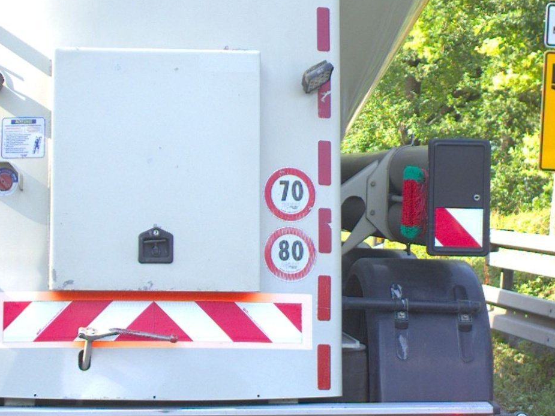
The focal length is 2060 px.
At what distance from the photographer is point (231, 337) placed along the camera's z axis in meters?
7.12

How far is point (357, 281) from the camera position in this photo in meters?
8.97

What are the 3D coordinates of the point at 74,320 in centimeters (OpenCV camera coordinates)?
(-70, 39, 709)

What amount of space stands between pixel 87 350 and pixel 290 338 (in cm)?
71

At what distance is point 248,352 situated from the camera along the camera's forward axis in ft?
23.4

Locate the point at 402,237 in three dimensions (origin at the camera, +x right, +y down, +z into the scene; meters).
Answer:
(0.52, 0.12, 8.56)

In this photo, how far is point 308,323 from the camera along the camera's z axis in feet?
23.6

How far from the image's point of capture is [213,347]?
279 inches

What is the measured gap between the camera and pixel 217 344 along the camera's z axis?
280 inches

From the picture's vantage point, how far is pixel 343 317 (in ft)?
23.7

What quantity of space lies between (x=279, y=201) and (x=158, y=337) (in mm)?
650

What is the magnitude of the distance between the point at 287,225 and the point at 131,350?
2.29 ft

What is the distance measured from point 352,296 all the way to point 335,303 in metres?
0.06

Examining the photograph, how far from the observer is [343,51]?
733cm

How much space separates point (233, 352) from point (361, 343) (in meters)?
1.48

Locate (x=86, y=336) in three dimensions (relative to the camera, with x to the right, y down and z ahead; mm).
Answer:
(-663, 442, 7100)

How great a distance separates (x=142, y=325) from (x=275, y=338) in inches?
18.5

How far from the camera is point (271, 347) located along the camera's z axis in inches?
281
